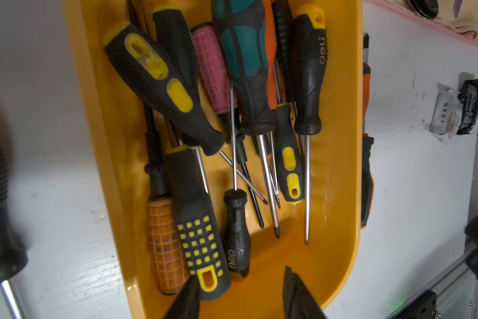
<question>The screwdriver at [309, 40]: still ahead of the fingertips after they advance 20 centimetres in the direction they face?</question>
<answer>nope</answer>
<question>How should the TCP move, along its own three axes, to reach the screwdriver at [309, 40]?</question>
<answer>4.7 centimetres to the right, 8.8 centimetres up, 10.9 centimetres forward</answer>
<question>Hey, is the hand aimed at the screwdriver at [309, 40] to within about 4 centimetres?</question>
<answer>nope</answer>
